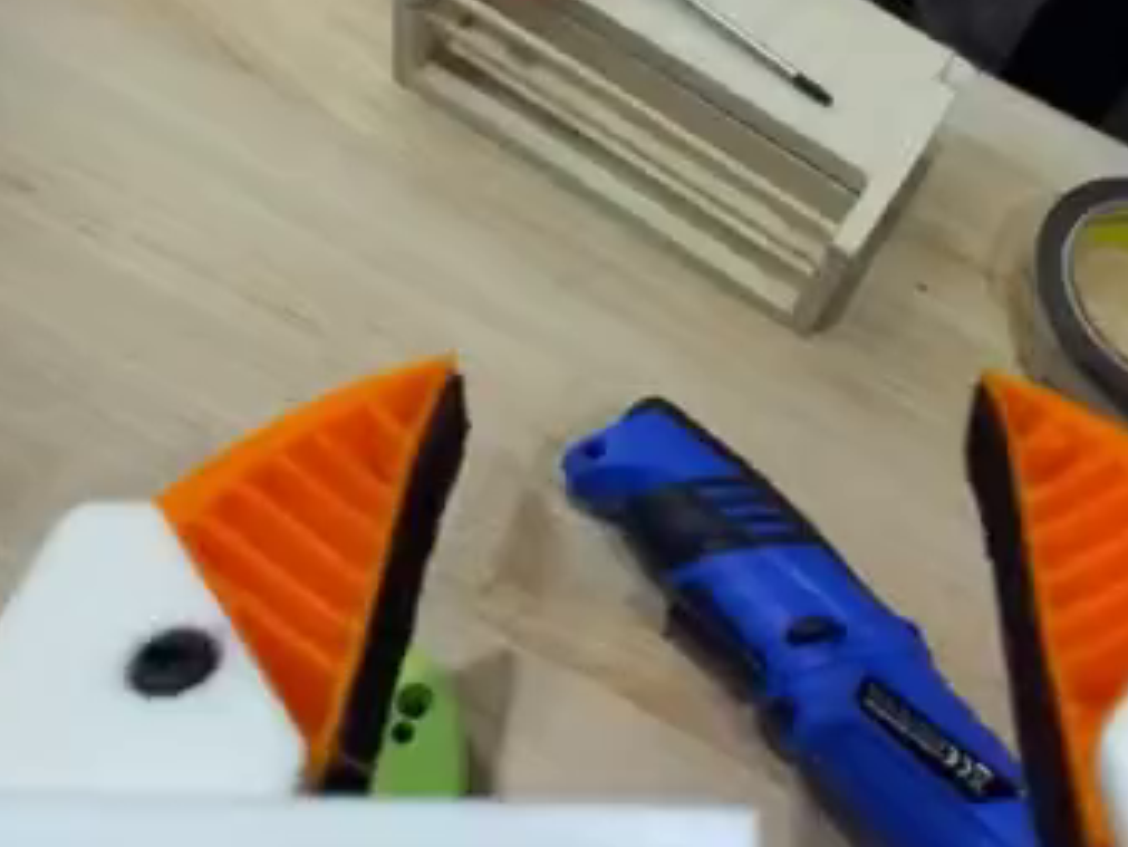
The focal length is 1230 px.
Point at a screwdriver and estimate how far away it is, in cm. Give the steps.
Location: (825, 661)
Endpoints: (771, 738), (911, 623)
Apparent size = sqrt((911 - 771)**2 + (738 - 623)**2) = 181 px
Actual size ~ 5.2 cm
Distance = focal length * actual size / apparent size = 1230 * 5.2 / 181 = 35.3 cm
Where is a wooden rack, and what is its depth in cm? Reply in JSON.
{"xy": [677, 78], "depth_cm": 42.6}
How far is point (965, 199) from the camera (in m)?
0.492
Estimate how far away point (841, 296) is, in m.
0.453
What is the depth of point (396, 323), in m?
0.410
